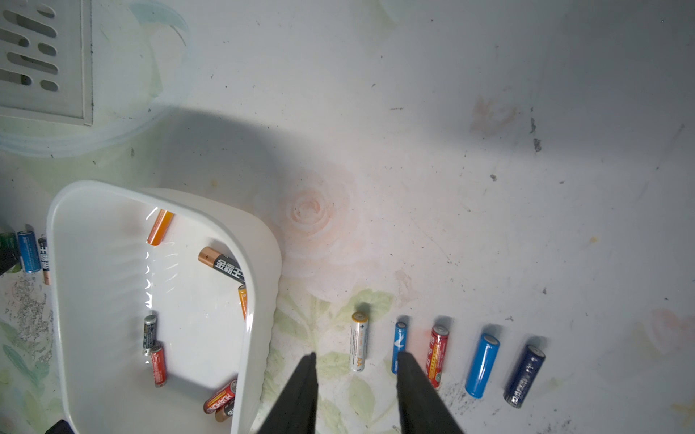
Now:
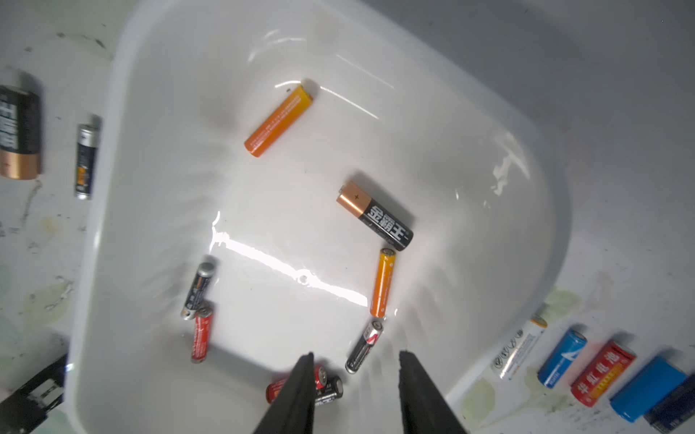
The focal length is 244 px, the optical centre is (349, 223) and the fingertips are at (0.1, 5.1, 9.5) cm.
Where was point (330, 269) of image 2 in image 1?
[219, 305]
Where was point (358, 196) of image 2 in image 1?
[208, 256]
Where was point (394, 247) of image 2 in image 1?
[242, 283]
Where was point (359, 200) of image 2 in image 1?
[210, 257]
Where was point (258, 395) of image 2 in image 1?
[199, 408]
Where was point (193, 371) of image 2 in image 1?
[153, 393]
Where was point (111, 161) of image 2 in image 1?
[56, 282]
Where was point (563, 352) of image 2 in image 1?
[394, 341]
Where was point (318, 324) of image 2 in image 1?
[225, 346]
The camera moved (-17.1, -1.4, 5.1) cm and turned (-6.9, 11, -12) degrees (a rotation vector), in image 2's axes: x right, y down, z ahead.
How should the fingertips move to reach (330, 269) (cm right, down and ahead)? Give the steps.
In image 1: (219, 305)
Lens distortion: small
With the camera's turn undone = (219, 305) rotated by (6.9, -11, 12) degrees = (143, 246)
Parallax in x = 143 - 330 = -187 px
Pixels from centre = 143 - 349 = -206 px
Depth = (focal length * move right - pixels from centre * move ahead) / parallax = (244 * (-17.1) - (-206) * 5.1) / (-187) = (-4172.4 - (-1050.6)) / (-187) = -3121.8 / (-187) = 16.7 cm
Right of the camera = (x - centre x) * depth / focal length = (330 - 349) * 16.7 / 244 = -1.3 cm
Down from the camera = (y - centre y) * depth / focal length = (269 - 223) * 16.7 / 244 = 3.1 cm
Offset = (right, down, depth) - fingertips = (-1.3, 3.1, 16.7) - (0.1, 5.1, 9.5) = (-1.4, -2.0, 7.2) cm
If I closed now, would that point be between the fingertips? no
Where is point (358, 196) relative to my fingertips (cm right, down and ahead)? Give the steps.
In image 1: (208, 256)
Lens distortion: small
With the camera's turn undone = (208, 256) rotated by (6.9, -11, 12) degrees = (136, 190)
Parallax in x = 136 - 358 = -222 px
Pixels from centre = 136 - 349 = -213 px
Depth = (focal length * move right - pixels from centre * move ahead) / parallax = (244 * (-17.1) - (-213) * 5.1) / (-222) = (-4172.4 - (-1086.3)) / (-222) = -3086.1 / (-222) = 13.9 cm
Right of the camera = (x - centre x) * depth / focal length = (358 - 349) * 13.9 / 244 = 0.5 cm
Down from the camera = (y - centre y) * depth / focal length = (196 - 223) * 13.9 / 244 = -1.5 cm
Offset = (right, down, depth) - fingertips = (0.5, -1.5, 13.9) - (0.1, 5.1, 9.5) = (0.4, -6.6, 4.4) cm
If I closed now, would that point be between the fingertips? no
